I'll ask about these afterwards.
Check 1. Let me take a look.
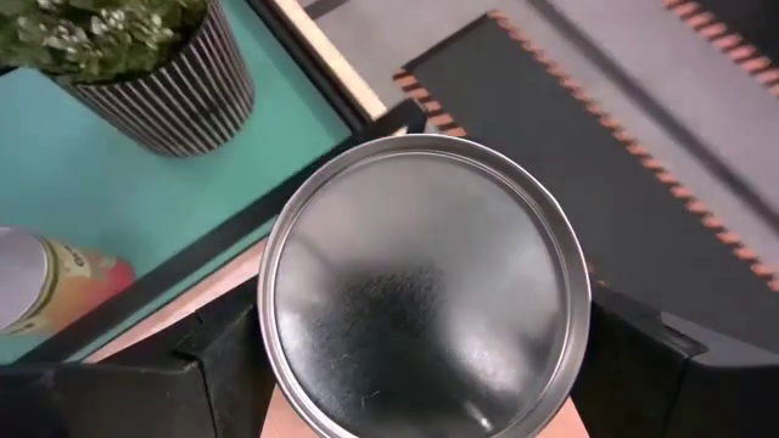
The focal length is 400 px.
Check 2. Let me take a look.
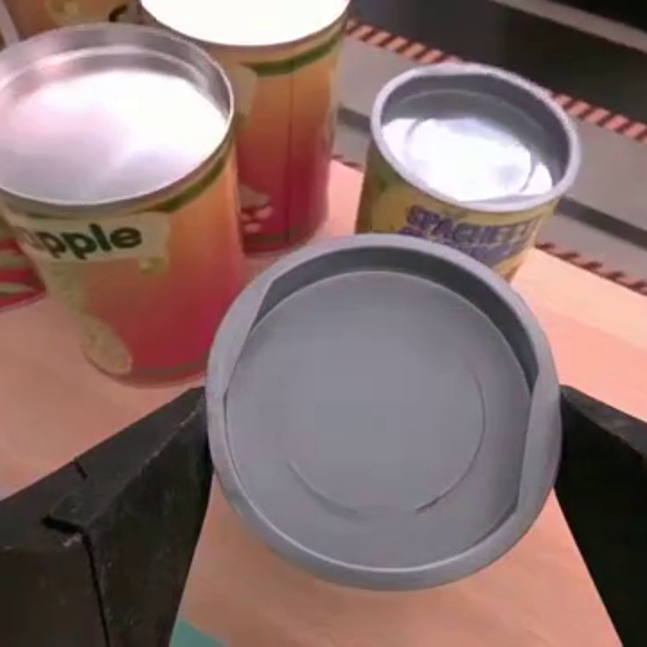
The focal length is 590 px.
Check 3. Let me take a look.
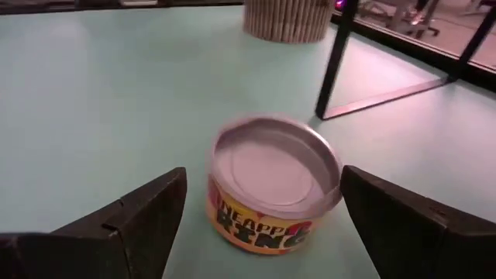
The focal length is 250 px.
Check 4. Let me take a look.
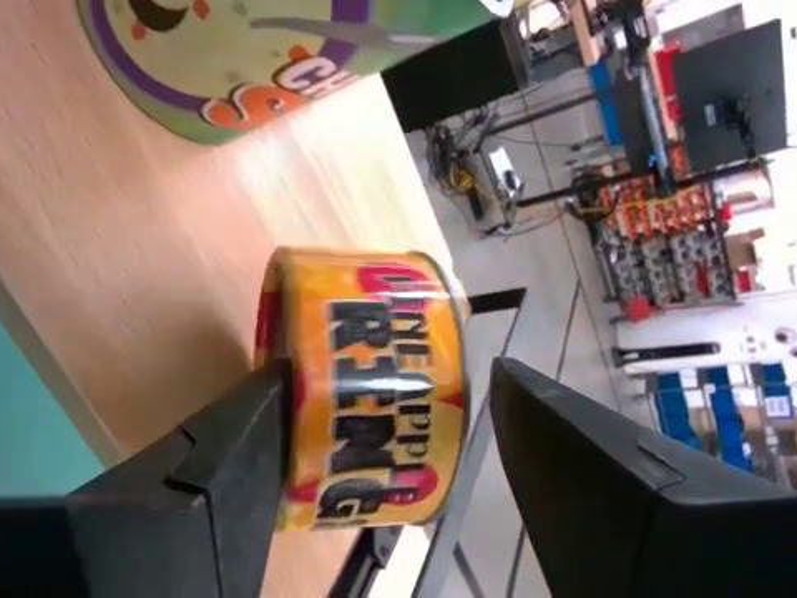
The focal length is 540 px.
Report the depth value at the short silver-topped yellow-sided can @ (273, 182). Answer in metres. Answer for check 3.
0.116 metres
